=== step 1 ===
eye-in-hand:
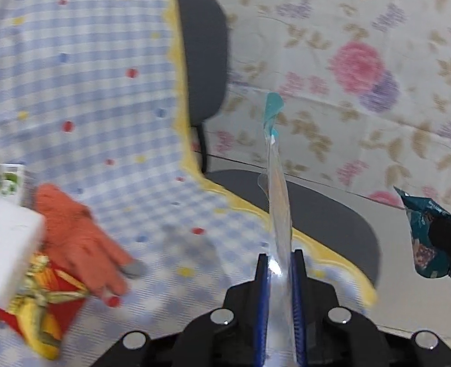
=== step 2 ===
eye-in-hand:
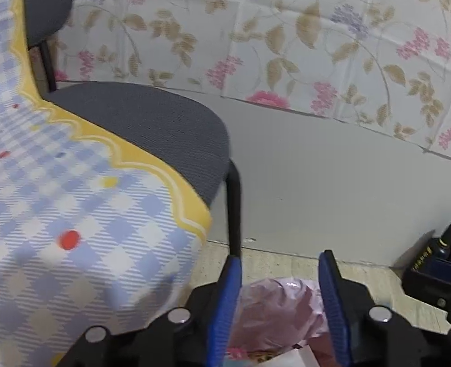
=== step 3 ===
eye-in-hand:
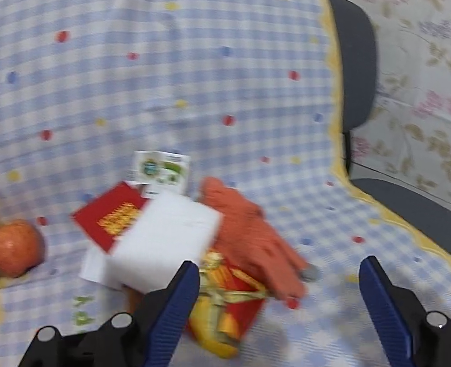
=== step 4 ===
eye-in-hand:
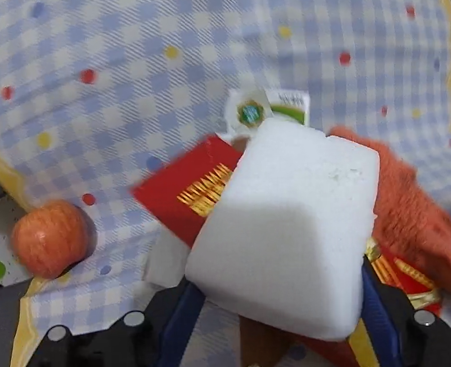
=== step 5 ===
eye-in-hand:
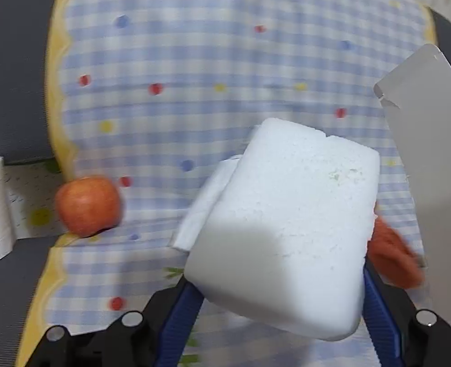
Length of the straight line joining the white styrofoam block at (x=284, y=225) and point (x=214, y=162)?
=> about 0.243 m
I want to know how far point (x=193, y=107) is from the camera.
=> about 0.303 m
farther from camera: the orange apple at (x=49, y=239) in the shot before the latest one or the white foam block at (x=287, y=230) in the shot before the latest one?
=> the orange apple
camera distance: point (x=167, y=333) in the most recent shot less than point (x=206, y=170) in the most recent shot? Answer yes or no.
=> yes
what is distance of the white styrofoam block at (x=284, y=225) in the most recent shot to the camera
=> about 0.104 m
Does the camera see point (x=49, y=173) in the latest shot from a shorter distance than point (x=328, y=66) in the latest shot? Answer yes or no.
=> no
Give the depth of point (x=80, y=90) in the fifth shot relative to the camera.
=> about 0.266 m
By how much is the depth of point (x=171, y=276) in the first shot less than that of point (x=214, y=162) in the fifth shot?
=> 0.072 m
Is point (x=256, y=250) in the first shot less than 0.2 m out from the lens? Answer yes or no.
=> no
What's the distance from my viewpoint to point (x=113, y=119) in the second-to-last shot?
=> about 0.221 m
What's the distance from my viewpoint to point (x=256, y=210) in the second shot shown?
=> about 0.666 m
